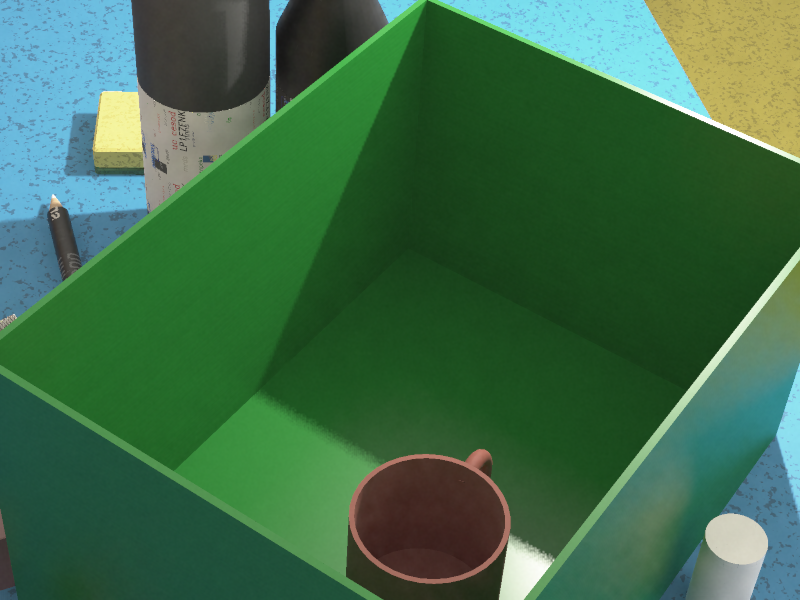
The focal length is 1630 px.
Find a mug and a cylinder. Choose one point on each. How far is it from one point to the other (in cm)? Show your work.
Mug: pixel (429, 529), depth ≈ 98.4 cm
Cylinder: pixel (728, 559), depth ≈ 93.1 cm
Gap in the image plane ≈ 17.0 cm
Depth gap = 98.4 − 93.1 = 5.3 cm
Straight-line distance = √(gap in the image plane² + depth gap²) = √(17.0² + 5.3²) = 17.8 cm
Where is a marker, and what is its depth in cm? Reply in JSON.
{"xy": [63, 239], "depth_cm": 116.4}
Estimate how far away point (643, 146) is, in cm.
100.6
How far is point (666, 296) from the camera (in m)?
1.07
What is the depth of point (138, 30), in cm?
103.3
